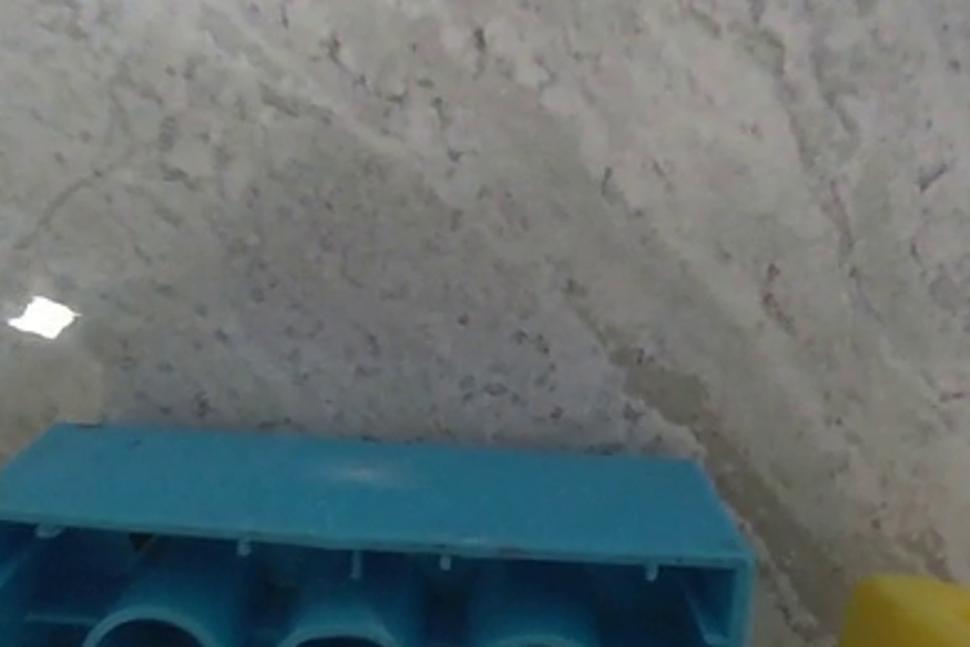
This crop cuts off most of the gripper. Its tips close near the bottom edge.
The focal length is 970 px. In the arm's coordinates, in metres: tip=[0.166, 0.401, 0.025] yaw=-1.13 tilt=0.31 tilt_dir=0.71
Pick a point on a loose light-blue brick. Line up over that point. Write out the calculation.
Loose light-blue brick: at (354, 623)
Going straight down, the gripper lands at: (429, 632)
Gap right in the picture ≈ -0.005 m
Gap up in the picture ≈ 0.008 m
Picture right, in the arm's axes = (cos(yaw), sin(yaw)) = (cos(-1.13), sin(-1.13)) = (0.427, -0.904)
Picture up, in the arm's axes = (-sin(yaw), cos(yaw)) = (0.904, 0.427)
Move = gap right · picture right + gap up · picture up = -0.005 · (0.427, -0.904) + 0.008 · (0.904, 0.427) = (0.005, 0.008) m
New position = tip + move = (0.166, 0.401) + (0.005, 0.008) = (0.171, 0.409) m
Length of the move = √(0.005² + 0.008²) = 0.009 m
Lined up before the move (within 0.02 m)? 0.009 < 0.02, so yes
